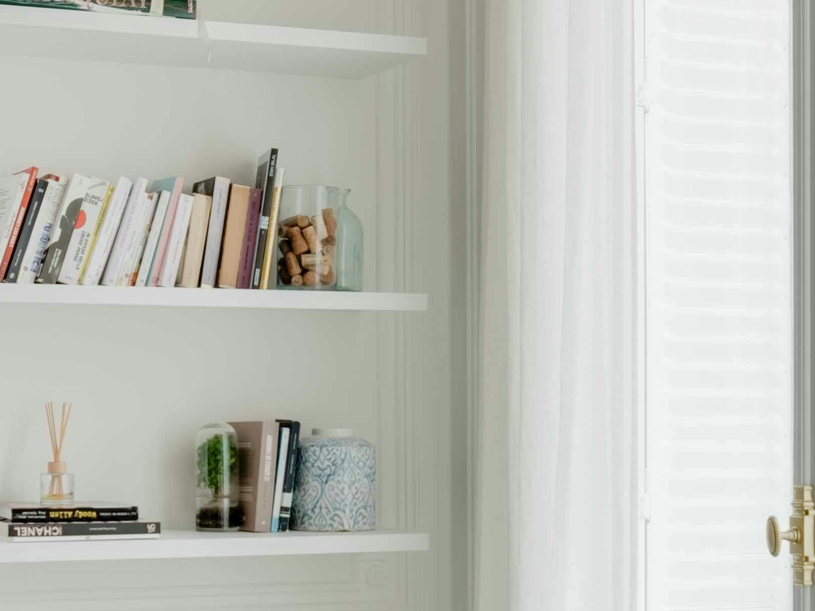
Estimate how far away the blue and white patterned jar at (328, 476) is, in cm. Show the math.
Edges: (335, 433), (335, 532)
Real size ≈ 18.8 cm
Apparent size = 532 - 433 = 99 px
Focal length ≈ 1870 px
Distance from the camera = focal length * real size / apparent size = 1870 * 18.8 / 99 = 355.1 cm
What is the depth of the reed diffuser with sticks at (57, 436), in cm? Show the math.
Edges: (54, 404), (54, 504)
Real size ≈ 18.3 cm
Apparent size = 504 - 404 = 100 px
Distance from the camera = focal length * real size / apparent size = 1870 * 18.3 / 100 = 342.2 cm
